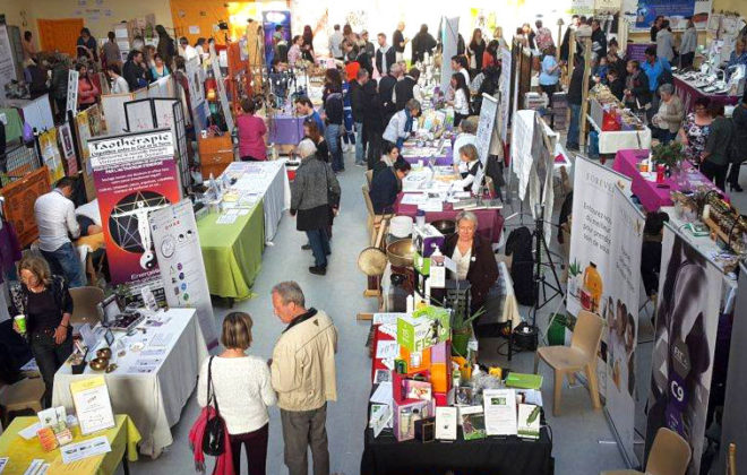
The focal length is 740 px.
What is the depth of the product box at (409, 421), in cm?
389.1
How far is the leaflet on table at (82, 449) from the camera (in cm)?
394.1
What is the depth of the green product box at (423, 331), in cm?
400.0
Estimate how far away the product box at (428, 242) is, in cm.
521.5
